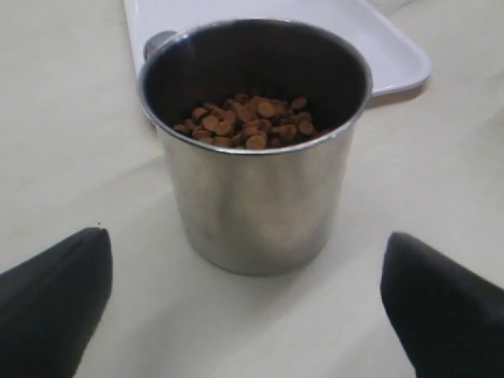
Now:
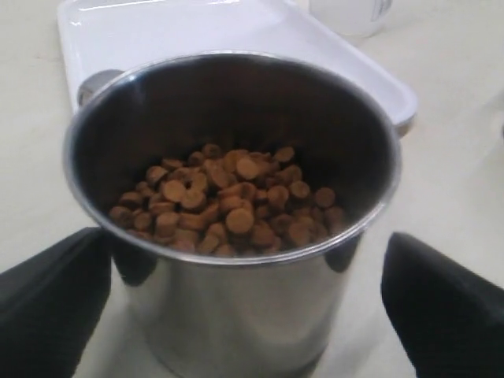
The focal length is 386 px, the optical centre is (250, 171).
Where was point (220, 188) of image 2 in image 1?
[244, 122]
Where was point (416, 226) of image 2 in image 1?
[411, 170]
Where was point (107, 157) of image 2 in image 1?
[165, 95]
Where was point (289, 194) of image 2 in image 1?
[297, 130]
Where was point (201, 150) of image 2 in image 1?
[234, 98]
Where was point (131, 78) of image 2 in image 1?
[184, 36]
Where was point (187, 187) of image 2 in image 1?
[220, 120]
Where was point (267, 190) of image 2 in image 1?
[279, 126]
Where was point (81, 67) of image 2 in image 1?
[141, 30]
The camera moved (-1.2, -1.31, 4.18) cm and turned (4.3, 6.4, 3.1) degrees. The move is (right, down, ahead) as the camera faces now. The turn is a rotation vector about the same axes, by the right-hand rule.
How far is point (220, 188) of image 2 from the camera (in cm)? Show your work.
Match in image 1: (244, 122)
Lens distortion: small
With the camera's turn undone = (244, 122) rotated by (-4.3, -6.4, -3.1) degrees = (199, 153)
Shift in y = 153 - 188 = -35 px
Pixels from centre = 153 - 171 = -18 px
Depth = (focal length × move down - pixels from centre × move ahead) / shift = (386 × (-1.31) - (-18) × 4.18) / (-35) = (-505.66 - (-75.24)) / (-35) = -430.42 / (-35) = 12.3 cm
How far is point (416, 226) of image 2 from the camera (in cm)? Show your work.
Match in image 1: (411, 170)
Lens distortion: small
With the camera's turn undone = (411, 170) rotated by (-4.3, -6.4, -3.1) degrees = (363, 191)
Shift in x = 363 - 416 = -53 px
Pixels from centre = 363 - 250 = 113 px
Depth = (focal length × move right - pixels from centre × move ahead) / shift = (386 × (-1.2) - 113 × 4.18) / (-53) = (-463.2 - 472.34) / (-53) = -935.54 / (-53) = 17.7 cm
